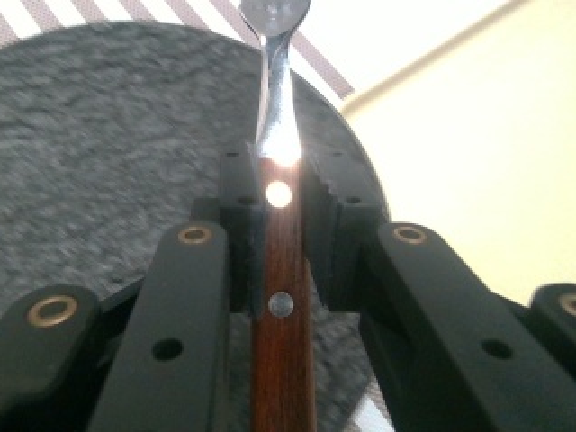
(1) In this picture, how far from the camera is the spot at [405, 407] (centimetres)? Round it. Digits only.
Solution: 7
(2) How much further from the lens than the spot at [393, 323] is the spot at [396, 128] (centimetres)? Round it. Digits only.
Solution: 14
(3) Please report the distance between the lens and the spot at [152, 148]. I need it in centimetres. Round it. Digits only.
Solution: 17
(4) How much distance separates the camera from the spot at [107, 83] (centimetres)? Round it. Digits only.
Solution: 17
